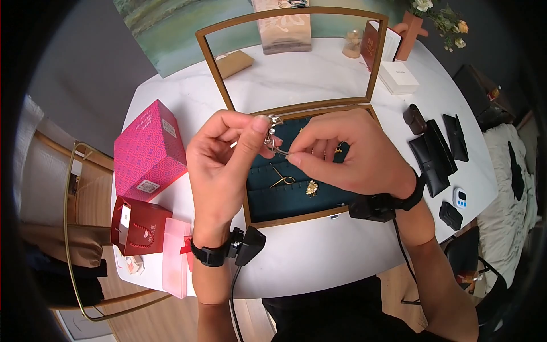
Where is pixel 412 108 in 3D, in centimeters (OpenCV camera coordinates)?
(36.5, -19.0, 36.4)

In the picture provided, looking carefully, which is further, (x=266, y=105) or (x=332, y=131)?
(x=266, y=105)

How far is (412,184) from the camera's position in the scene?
153 mm

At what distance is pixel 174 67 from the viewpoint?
0.531 m

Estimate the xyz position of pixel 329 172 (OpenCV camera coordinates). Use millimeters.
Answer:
(43, -4, 156)

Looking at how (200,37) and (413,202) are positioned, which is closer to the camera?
(413,202)

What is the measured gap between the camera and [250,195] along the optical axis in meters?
0.368

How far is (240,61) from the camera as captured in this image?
475 mm

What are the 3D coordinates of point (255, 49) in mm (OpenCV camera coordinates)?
(-99, -482, 534)

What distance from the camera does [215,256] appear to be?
194 millimetres

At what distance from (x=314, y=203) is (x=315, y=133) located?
9.16 inches

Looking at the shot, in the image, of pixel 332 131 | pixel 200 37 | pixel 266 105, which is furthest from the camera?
pixel 266 105

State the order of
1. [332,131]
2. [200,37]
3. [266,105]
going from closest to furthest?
1. [332,131]
2. [200,37]
3. [266,105]

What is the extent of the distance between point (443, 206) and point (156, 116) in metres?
0.822

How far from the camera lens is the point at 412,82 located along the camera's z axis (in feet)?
1.236

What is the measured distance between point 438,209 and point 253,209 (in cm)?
49.4

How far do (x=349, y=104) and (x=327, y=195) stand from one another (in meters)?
0.239

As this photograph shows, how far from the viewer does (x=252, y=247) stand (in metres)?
0.215

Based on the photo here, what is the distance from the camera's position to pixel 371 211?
18.4cm

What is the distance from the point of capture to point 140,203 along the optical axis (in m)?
0.386

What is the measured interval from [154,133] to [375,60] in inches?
21.48

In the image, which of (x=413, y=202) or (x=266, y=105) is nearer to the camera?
(x=413, y=202)

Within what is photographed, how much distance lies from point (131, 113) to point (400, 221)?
99.7 centimetres
